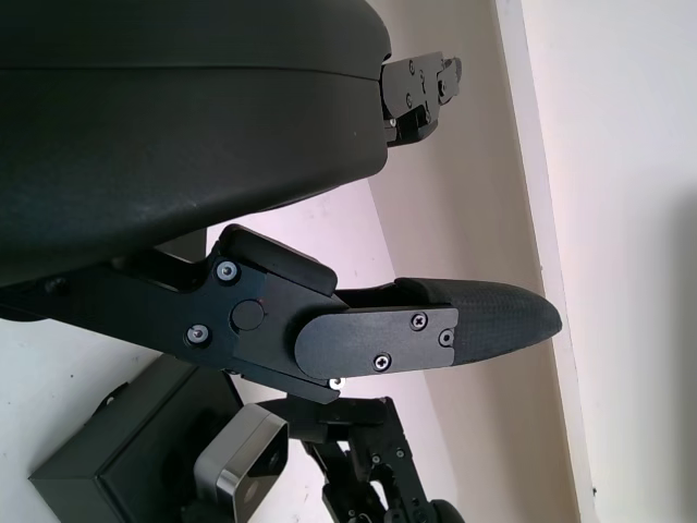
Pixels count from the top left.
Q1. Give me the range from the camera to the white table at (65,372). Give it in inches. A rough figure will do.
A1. 8 in.

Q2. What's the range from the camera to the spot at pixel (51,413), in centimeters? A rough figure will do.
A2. 19 cm.

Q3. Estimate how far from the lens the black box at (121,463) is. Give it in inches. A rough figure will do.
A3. 7 in.

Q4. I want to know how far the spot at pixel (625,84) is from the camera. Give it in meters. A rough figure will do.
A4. 0.55 m.

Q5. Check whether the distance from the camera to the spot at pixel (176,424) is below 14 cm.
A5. No.

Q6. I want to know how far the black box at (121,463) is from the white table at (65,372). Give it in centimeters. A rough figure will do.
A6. 5 cm.

